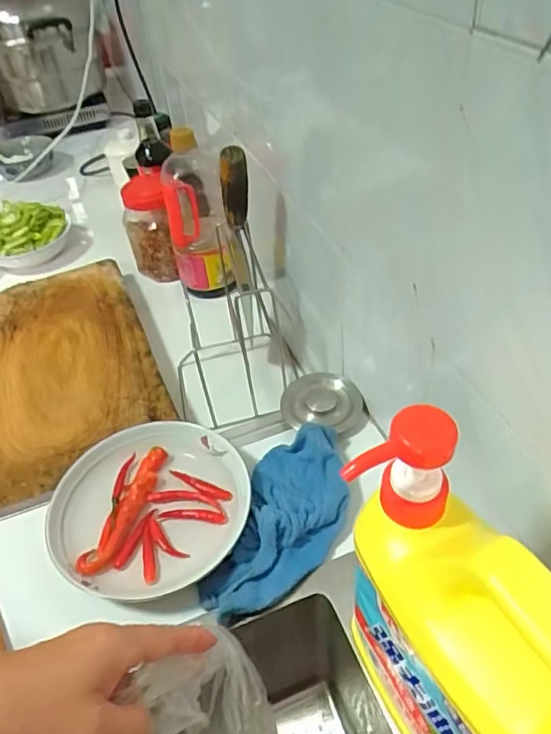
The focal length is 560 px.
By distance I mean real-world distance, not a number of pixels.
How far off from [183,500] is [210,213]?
53.9cm

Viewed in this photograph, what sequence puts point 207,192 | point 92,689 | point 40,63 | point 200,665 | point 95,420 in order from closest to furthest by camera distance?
point 92,689, point 200,665, point 95,420, point 207,192, point 40,63

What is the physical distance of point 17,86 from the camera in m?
1.25

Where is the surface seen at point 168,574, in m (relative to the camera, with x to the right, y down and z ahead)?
(-0.088, 0.172, 0.461)

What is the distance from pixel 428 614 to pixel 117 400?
538mm

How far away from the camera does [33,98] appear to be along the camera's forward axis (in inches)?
49.53

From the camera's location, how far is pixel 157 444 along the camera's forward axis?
0.55 meters

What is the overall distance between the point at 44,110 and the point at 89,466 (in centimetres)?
109.6

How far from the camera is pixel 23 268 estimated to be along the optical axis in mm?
1004

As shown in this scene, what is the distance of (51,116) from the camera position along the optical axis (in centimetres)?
130.6

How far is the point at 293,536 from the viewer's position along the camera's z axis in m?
0.48

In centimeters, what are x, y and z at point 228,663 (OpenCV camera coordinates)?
(-3.2, 20.0, 37.5)

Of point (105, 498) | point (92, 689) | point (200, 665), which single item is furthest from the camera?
point (105, 498)

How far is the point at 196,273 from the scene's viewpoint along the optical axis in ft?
2.91

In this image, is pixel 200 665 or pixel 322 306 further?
pixel 322 306

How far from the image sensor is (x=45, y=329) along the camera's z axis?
83.9cm

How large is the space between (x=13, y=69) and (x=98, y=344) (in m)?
0.78

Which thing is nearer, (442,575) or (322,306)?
(442,575)

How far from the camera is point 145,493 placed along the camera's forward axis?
0.51m

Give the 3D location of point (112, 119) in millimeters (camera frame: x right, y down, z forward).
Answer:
(-407, -620, 1397)

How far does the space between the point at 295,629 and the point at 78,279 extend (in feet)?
2.08

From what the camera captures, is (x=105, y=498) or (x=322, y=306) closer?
(x=105, y=498)

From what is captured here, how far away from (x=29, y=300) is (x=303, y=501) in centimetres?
60.2
